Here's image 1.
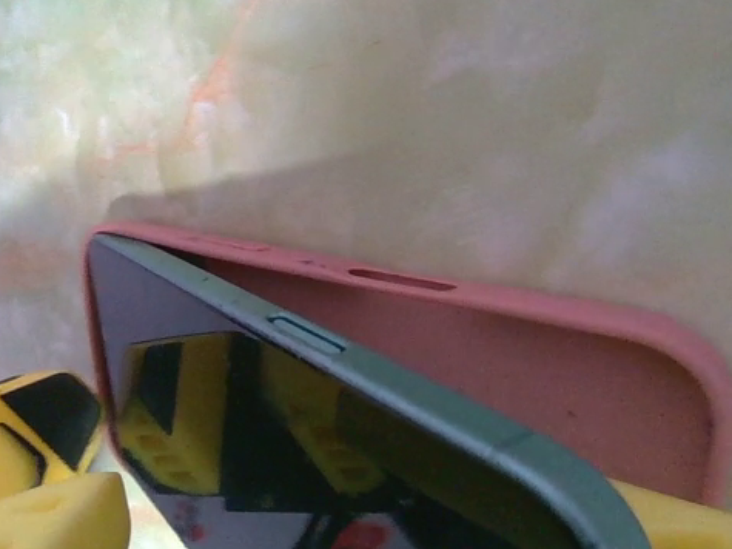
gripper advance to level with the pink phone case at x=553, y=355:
1.3 centimeters
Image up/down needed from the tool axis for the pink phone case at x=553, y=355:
up
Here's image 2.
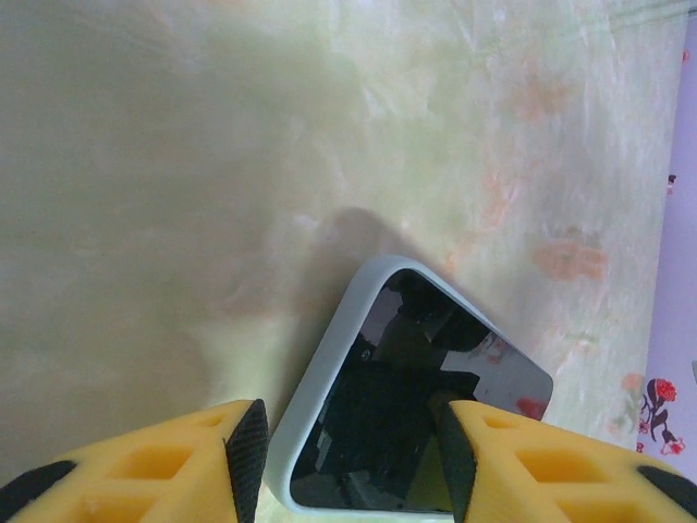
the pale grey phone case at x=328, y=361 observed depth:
11.3 centimeters
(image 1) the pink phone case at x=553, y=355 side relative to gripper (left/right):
right
